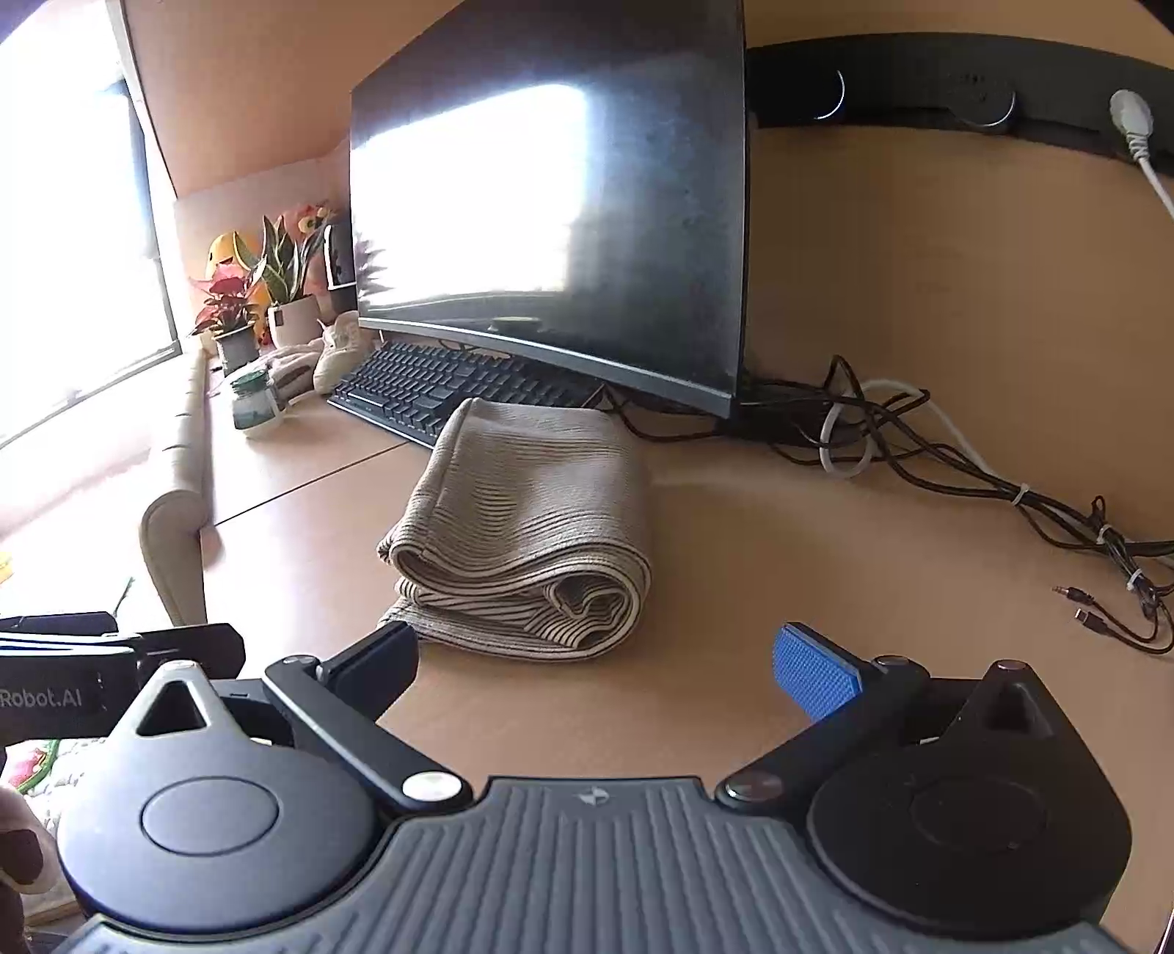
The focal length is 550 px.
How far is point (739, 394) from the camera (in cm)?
32.3
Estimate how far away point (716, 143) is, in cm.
26.8
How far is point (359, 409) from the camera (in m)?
0.654
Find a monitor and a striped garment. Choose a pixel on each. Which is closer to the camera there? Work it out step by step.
Monitor: pixel (548, 160), depth ≈ 38.0 cm
Striped garment: pixel (515, 548), depth ≈ 29.0 cm
Depths: 29.0 < 38.0
Answer: striped garment
